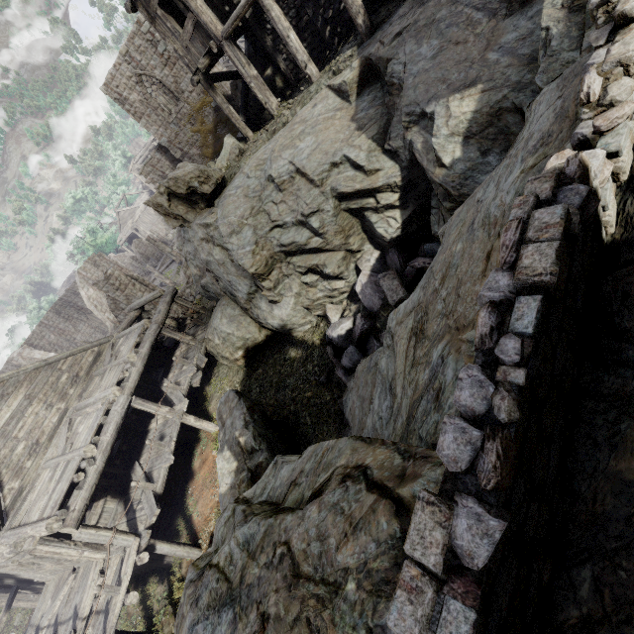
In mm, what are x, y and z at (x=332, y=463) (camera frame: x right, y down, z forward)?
(131, 1246, 2703)

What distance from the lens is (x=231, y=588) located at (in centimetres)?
257

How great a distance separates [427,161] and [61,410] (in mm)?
16064

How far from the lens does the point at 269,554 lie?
2.43 m

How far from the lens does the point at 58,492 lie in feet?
33.3

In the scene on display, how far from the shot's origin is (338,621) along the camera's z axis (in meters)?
1.89

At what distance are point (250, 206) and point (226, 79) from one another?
23.2 feet

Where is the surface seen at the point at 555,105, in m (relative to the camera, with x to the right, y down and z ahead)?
(2.45, -2.18, 3.26)

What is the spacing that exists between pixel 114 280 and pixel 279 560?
23028 millimetres

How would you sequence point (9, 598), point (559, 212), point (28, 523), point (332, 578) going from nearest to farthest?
point (559, 212) → point (332, 578) → point (28, 523) → point (9, 598)

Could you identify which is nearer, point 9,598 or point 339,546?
point 339,546

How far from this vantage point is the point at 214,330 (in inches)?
615

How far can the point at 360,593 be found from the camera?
1865mm

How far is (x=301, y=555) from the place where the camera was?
224cm

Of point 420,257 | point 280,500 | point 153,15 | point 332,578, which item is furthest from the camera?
point 153,15

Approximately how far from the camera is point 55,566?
460 inches

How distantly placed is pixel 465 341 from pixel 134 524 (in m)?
13.7

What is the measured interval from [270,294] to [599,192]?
11284mm

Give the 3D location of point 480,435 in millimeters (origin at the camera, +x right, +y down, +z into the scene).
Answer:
(588, 425, 1138)

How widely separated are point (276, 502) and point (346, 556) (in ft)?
4.55

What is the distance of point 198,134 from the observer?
984 inches

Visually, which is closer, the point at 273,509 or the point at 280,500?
the point at 273,509

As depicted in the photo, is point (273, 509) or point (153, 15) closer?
point (273, 509)
